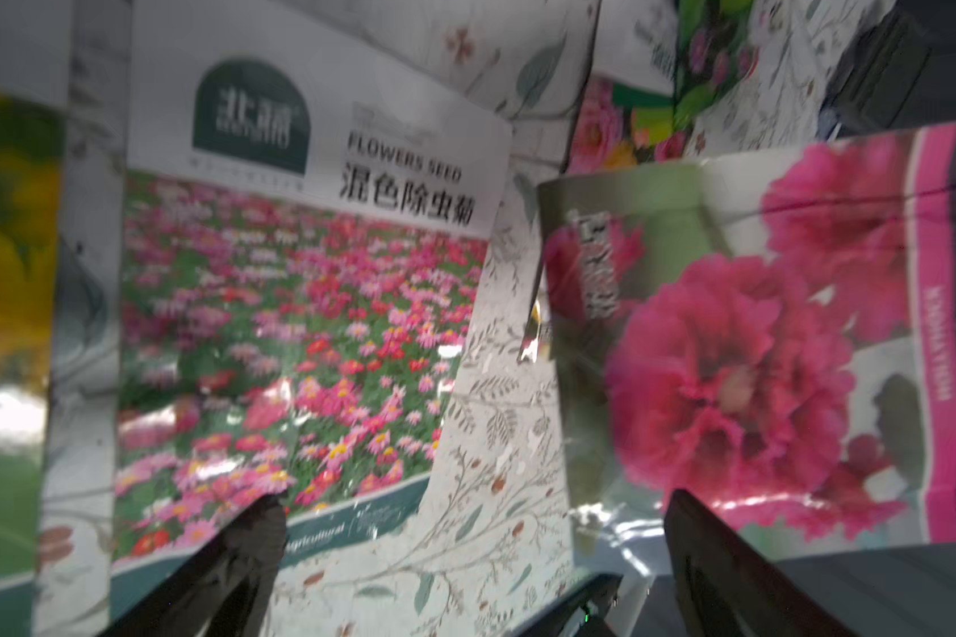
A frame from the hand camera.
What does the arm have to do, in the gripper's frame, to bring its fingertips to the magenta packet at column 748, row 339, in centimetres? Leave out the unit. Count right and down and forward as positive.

(7.5, -3.3, 2.3)

